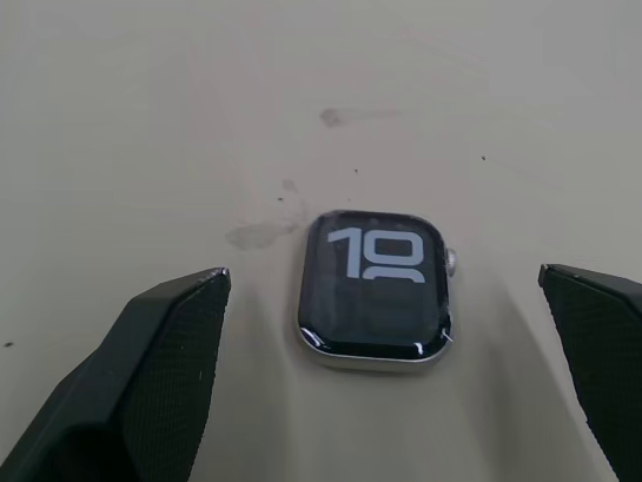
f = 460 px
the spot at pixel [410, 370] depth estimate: 4.0 inches
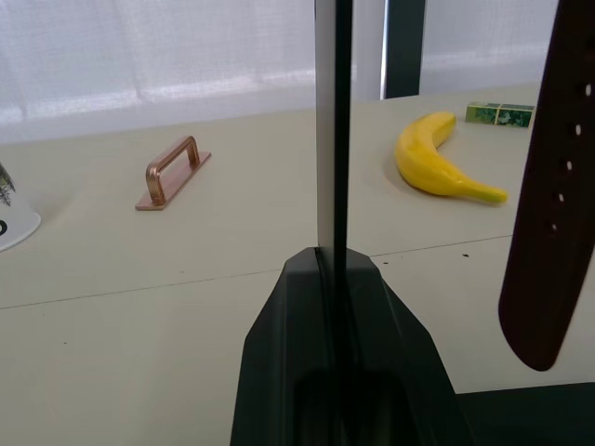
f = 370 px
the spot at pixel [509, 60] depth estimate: 27.6 inches
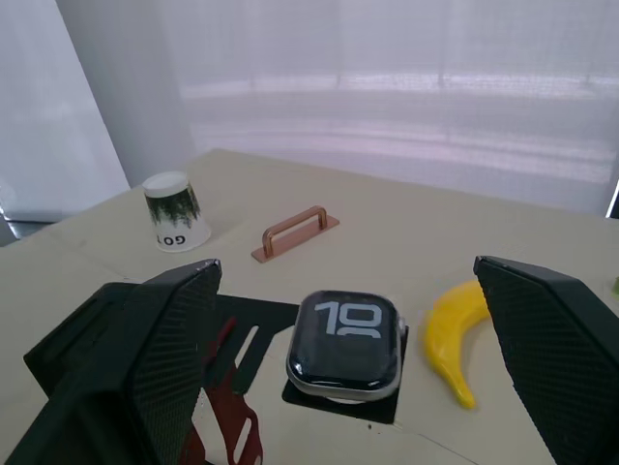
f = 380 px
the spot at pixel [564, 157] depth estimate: 24.0 inches
